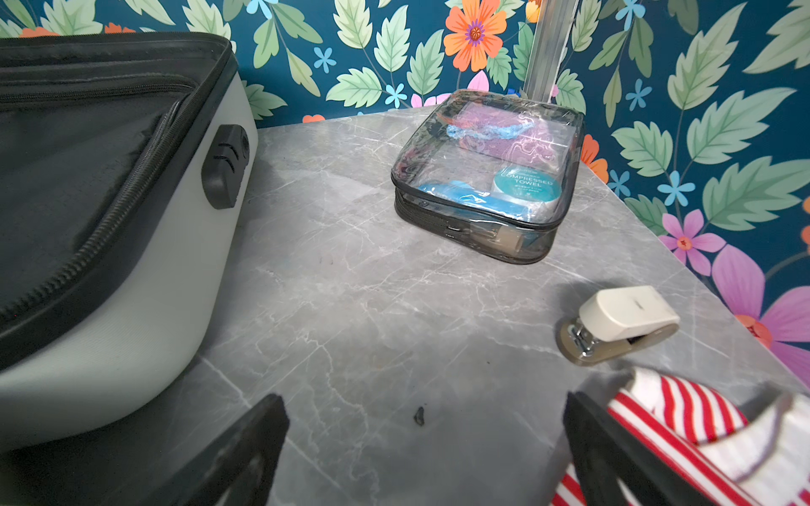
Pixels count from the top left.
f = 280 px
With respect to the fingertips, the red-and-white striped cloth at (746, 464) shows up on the right side of the frame.
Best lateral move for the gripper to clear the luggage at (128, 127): right.
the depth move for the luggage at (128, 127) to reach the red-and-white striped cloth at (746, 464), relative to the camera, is closer
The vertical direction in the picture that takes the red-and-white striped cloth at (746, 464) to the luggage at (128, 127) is up.
